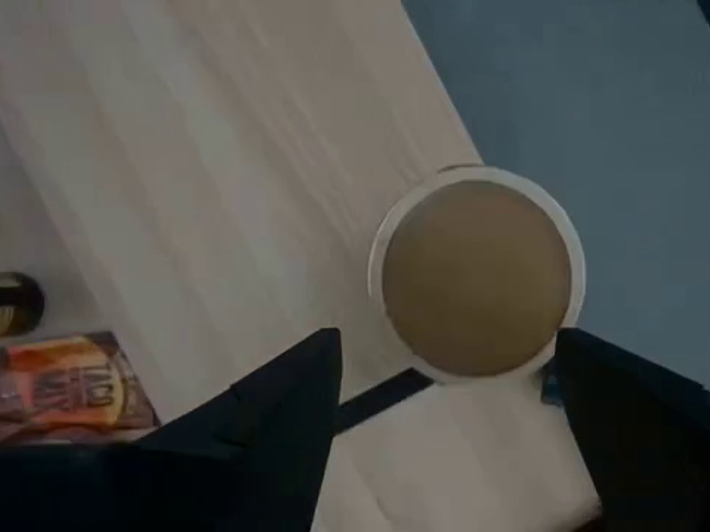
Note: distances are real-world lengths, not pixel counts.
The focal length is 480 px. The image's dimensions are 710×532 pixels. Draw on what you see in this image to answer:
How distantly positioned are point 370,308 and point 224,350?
7.4 centimetres

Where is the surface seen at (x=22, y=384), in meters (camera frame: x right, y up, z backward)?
(-0.242, -0.087, -0.377)

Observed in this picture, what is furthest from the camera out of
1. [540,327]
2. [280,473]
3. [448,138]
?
[448,138]

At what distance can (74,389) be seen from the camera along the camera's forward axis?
0.380 metres

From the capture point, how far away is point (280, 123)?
0.241 meters

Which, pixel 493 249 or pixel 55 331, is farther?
pixel 55 331

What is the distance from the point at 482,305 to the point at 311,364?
2.24 inches

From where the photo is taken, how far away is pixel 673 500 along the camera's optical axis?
2.47 inches

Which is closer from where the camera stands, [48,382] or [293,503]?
[293,503]

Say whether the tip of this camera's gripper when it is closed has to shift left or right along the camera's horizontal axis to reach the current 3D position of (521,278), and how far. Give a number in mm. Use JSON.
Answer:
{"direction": "right", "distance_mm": 22}

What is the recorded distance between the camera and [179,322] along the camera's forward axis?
0.242 meters

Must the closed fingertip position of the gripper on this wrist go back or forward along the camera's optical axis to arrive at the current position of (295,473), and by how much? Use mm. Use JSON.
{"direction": "back", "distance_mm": 32}

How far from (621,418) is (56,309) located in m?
0.419

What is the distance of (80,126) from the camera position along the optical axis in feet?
0.805

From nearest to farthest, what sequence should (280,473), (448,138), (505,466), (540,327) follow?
(280,473) < (540,327) < (448,138) < (505,466)

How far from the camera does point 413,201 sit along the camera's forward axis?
12.6 cm

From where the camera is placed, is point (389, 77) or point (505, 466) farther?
point (505, 466)

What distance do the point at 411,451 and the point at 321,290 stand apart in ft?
0.677

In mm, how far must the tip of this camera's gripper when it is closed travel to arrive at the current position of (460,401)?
293

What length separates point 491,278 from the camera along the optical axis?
0.406ft

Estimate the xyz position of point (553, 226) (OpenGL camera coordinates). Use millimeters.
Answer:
(52, 10, -122)

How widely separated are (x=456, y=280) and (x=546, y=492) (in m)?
0.334

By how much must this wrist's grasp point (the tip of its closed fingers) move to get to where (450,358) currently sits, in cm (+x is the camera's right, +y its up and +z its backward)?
(0.3, -0.5, -1.7)

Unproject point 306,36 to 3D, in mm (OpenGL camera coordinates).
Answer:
(-23, 114, -240)

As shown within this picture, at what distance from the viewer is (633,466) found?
72mm

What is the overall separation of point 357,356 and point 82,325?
26.2 centimetres

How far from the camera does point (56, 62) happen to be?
0.808 feet
